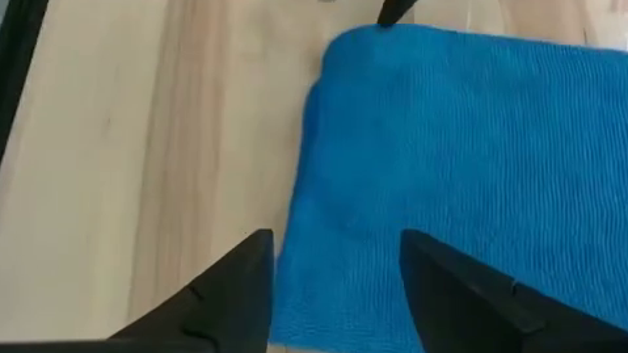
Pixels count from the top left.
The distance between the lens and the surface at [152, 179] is 181 mm.
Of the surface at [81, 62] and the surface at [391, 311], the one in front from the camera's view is the surface at [391, 311].
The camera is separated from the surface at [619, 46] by 204 mm.
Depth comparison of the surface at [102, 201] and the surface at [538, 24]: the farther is the surface at [538, 24].
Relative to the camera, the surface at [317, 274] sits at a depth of 164 mm.
